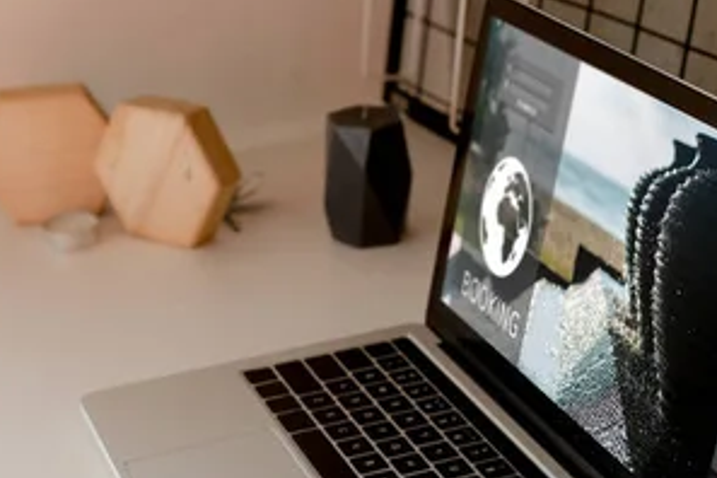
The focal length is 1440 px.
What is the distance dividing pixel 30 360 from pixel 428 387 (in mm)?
290

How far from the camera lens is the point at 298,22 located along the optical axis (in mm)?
1423

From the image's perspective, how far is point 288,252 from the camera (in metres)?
1.21

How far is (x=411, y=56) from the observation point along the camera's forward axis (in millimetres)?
1489

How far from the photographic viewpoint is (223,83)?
1402 mm

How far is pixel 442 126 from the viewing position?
1.46m

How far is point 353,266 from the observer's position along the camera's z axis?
3.92ft

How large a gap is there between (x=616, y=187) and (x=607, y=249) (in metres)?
0.04

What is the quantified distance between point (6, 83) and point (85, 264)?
0.68 ft

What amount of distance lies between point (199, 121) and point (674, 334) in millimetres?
534

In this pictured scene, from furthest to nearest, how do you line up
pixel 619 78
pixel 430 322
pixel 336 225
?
pixel 336 225
pixel 430 322
pixel 619 78

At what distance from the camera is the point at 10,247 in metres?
1.21

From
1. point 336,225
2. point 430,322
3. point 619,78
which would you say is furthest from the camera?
point 336,225

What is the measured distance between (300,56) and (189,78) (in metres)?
0.12

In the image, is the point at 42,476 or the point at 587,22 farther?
the point at 587,22

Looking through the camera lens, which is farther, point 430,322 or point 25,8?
point 25,8

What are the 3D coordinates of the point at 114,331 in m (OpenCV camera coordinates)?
(-0.18, 0.07, 1.08)

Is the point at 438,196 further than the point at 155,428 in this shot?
Yes

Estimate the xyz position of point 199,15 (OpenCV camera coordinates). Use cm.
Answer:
(-15, -21, 136)

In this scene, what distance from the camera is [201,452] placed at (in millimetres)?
903

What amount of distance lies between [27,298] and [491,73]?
41 centimetres

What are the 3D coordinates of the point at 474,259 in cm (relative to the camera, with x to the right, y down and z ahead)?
(8, 1, 99)

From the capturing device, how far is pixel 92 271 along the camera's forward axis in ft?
3.84
